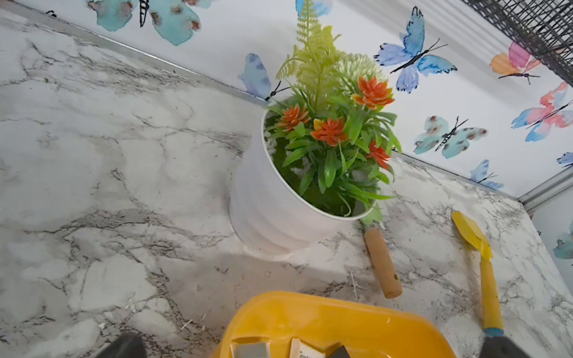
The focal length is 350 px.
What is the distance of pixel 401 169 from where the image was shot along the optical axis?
60.5 cm

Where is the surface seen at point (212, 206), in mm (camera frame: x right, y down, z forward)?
(-76, 25, 375)

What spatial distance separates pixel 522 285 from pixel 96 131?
691mm

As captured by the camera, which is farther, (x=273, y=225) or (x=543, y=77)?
(x=543, y=77)

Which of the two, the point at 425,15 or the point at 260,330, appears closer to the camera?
the point at 260,330

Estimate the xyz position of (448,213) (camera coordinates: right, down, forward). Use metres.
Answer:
(0.291, 0.056, 0.608)

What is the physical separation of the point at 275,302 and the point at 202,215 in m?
0.13

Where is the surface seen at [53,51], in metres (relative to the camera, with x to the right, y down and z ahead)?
(-0.242, -0.127, 0.375)

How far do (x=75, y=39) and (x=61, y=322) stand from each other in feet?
0.93

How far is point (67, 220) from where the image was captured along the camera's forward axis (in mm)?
300

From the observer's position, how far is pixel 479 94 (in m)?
0.58

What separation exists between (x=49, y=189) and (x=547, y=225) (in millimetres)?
963

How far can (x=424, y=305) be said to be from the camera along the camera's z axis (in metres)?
0.46

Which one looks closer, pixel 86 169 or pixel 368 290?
pixel 86 169

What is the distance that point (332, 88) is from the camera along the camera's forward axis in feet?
0.99

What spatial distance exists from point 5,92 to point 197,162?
177mm

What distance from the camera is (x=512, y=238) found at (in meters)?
0.69

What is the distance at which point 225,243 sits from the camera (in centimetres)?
36.1

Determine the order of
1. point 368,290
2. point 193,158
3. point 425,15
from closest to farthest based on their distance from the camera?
point 193,158
point 368,290
point 425,15

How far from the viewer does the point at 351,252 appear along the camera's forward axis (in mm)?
440

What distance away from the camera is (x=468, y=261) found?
56.1 cm

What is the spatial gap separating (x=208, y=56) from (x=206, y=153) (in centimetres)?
15.0

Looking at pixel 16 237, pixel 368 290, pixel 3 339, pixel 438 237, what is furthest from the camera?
pixel 438 237
